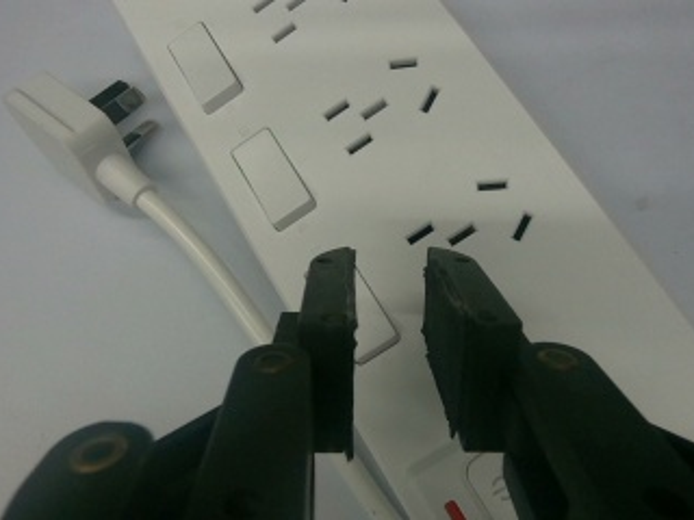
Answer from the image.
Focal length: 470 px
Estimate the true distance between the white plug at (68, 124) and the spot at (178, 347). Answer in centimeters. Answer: roughly 7.8 centimeters
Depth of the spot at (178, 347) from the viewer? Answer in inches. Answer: Maybe 6.4 inches.
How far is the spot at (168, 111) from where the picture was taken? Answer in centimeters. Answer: It's roughly 17.5 centimeters from the lens.
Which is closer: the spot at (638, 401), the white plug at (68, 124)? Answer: The spot at (638, 401) is nearer the lens.
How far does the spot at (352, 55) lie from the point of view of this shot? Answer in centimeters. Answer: 13.9 centimeters, roughly.
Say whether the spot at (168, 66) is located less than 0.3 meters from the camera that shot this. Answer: yes
